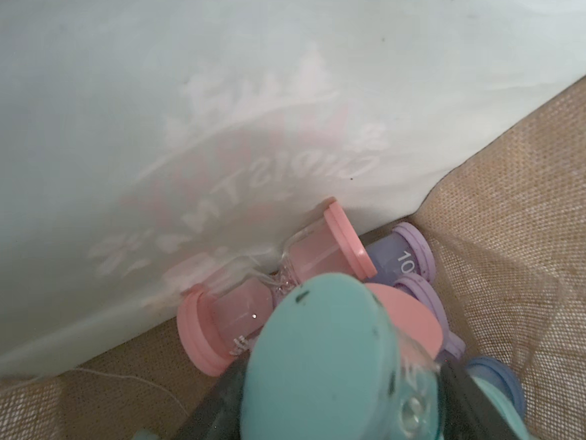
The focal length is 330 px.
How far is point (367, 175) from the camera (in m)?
0.145
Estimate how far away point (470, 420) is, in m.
0.070
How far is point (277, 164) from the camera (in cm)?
10.7
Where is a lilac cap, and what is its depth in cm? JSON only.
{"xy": [408, 232], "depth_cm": 21.7}
